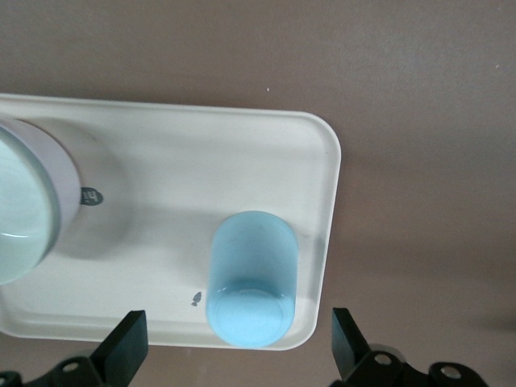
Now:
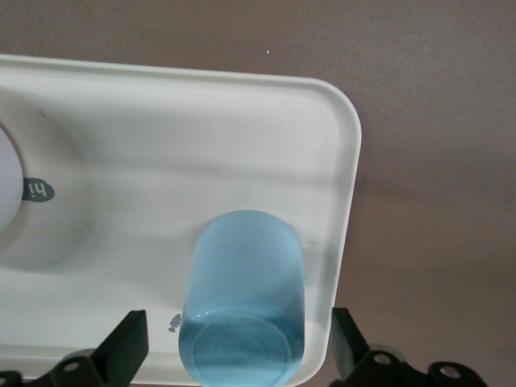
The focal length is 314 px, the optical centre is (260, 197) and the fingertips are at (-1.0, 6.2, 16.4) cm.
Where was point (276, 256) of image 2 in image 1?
[274, 247]
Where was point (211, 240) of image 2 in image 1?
[225, 235]
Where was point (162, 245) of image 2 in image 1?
[187, 238]
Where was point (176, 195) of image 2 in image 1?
[197, 199]
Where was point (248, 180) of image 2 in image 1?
[253, 187]
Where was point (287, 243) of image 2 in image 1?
[284, 237]
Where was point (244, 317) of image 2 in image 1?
[252, 292]
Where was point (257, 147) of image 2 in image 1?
[260, 162]
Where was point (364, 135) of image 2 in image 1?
[343, 153]
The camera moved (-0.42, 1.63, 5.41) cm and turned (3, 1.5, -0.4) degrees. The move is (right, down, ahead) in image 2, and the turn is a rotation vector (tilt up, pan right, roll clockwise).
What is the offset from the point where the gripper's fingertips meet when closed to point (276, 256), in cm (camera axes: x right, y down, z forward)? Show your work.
In image 1: (274, 247)
Lens distortion: small, but the shift is too small to rely on once the turn is undone
Estimated depth ≈ 16.1 cm
Right of the camera = (x - centre x) × depth / focal length = (276 - 260) × 16.1 / 314 = 0.8 cm
Down from the camera = (y - centre y) × depth / focal length = (256 - 197) × 16.1 / 314 = 3.0 cm
Offset = (right, down, depth) - fingertips = (0.8, 3.0, 16.1) - (-1.0, 6.2, 16.4) = (1.8, -3.2, -0.3) cm
Is that point where the fingertips would close? no
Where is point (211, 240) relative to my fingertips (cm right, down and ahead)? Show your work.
In image 1: (225, 235)
Lens distortion: small
With the camera's turn undone = (225, 235) rotated by (-3, -1.5, 0.4) degrees = (216, 252)
Shift in y = 252 - 240 = 12 px
Pixels from centre = 252 - 197 = 55 px
Depth = (focal length × move down - pixels from centre × move ahead) / shift = (314 × 1.63 - 55 × 5.41) / 12 = (511.82 - 297.55) / 12 = 214.27 / 12 = 17.9 cm
Right of the camera = (x - centre x) × depth / focal length = (211 - 260) × 17.9 / 314 = -2.8 cm
Down from the camera = (y - centre y) × depth / focal length = (240 - 197) × 17.9 / 314 = 2.5 cm
Offset = (right, down, depth) - fingertips = (-2.8, 2.5, 17.9) - (-1.0, 6.2, 16.4) = (-1.8, -3.7, 1.5) cm
Is that point where the fingertips would close? no
